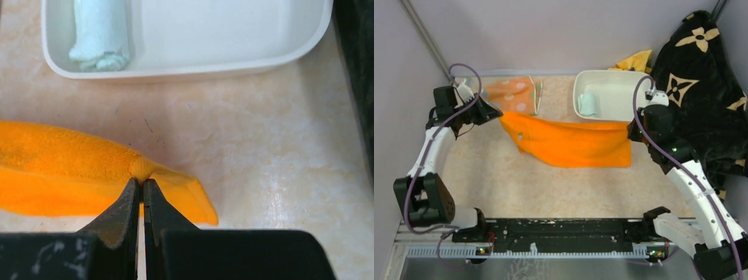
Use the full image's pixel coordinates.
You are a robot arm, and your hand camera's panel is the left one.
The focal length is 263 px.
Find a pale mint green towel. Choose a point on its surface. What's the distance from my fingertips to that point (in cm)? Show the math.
Where the fingertips would meet: at (144, 182), depth ≈ 14.9 cm
Pale mint green towel: at (101, 34), depth ≈ 36.1 cm
Forward = object depth − fingertip depth = 36.1 − 14.9 = 21.2 cm
Right of the fingertips ≈ -6.6 cm
Down from the fingertips ≈ -17.7 cm
Total distance = √(forward² + right² + down²) = √(21.2² + (-6.6)² + (-17.7)²) = 28.4 cm
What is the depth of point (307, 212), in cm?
32.5
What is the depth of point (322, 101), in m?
0.336
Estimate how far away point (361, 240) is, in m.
0.308
